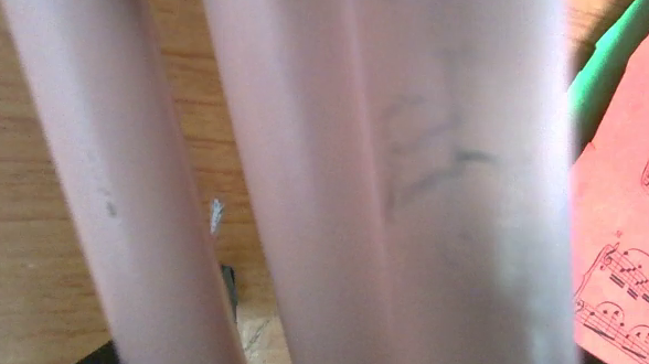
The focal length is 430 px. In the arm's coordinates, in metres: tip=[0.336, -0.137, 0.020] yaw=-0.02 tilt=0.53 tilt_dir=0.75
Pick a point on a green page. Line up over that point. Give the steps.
Green page: at (592, 91)
Where the gripper would land: (322, 270)
Gap right in the image ~ 0.086 m
Gap up in the image ~ 0.045 m
Image right, in the arm's axes = (cos(yaw), sin(yaw)) = (cos(-0.02), sin(-0.02)) = (1.000, -0.020)
Image up, in the arm's axes = (-sin(yaw), cos(yaw)) = (0.020, 1.000)
Move = gap right * image right + gap up * image up = 0.086 * (1.000, -0.020) + 0.045 * (0.020, 1.000) = (0.087, 0.043) m
Target = tip + move = (0.336, -0.137) + (0.087, 0.043) = (0.423, -0.094) m
Distance to move = sqrt(0.087**2 + 0.043**2) = 0.097 m
Lined up before the move (within 0.02 m)? 0.097 >= 0.02, so no
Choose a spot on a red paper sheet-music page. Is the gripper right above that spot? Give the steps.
Red paper sheet-music page: at (632, 173)
Where the gripper would land: (322, 270)
Gap right in the image ~ 0.107 m
Gap up in the image ~ 0.018 m
Image right, in the arm's axes = (cos(yaw), sin(yaw)) = (cos(-0.02), sin(-0.02)) = (1.000, -0.020)
Image up, in the arm's axes = (-sin(yaw), cos(yaw)) = (0.020, 1.000)
Move = gap right * image right + gap up * image up = 0.107 * (1.000, -0.020) + 0.018 * (0.020, 1.000) = (0.107, 0.016) m
Target = tip + move = (0.336, -0.137) + (0.107, 0.016) = (0.443, -0.121) m
Distance to move = sqrt(0.107**2 + 0.016**2) = 0.108 m
Lined up (within 0.02 m)? 0.108 >= 0.02, so no
